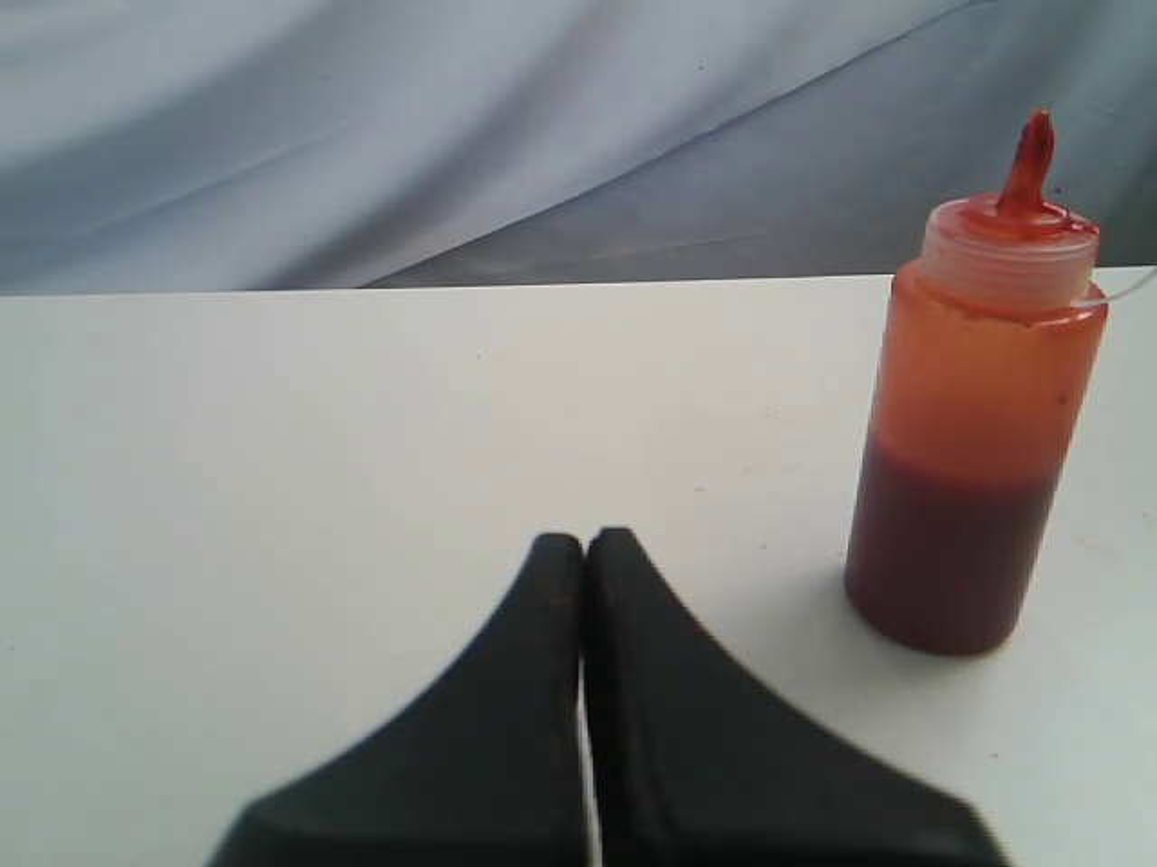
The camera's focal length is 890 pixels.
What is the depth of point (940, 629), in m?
0.36
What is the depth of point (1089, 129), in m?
1.14
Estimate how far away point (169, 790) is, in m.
0.32
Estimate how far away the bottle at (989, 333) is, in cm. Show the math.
Real size ≈ 20.5 cm
Endpoints: (899, 642), (1051, 126)
Apparent size = √((1051 − 899)² + (642 − 126)²) = 538 px
Depth = focal length × real size / apparent size = 890 × 20.5 / 538 = 33.9 cm
